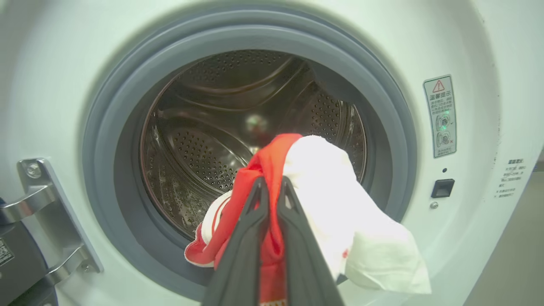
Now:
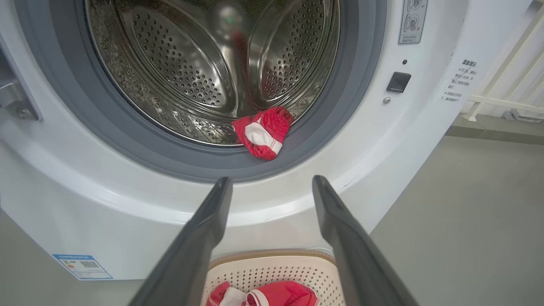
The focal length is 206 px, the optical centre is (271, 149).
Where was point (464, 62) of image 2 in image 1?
[509, 162]
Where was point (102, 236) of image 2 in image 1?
out of view
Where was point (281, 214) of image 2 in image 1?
out of view
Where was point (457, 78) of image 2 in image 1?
[506, 177]
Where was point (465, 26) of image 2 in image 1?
[500, 134]
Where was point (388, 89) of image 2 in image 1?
[433, 196]
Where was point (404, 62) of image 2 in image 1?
[444, 170]
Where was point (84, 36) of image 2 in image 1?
[141, 189]
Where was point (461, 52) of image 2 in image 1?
[504, 155]
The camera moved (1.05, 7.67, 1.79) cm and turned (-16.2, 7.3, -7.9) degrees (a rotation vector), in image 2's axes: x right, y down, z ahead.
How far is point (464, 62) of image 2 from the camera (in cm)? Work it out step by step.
In image 1: (509, 162)
Lens distortion: too large to triangulate
Depth by eye ≈ 20.6 cm
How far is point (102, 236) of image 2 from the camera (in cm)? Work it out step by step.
In image 1: out of view, so can't triangulate
Depth by eye ≈ 30.9 cm
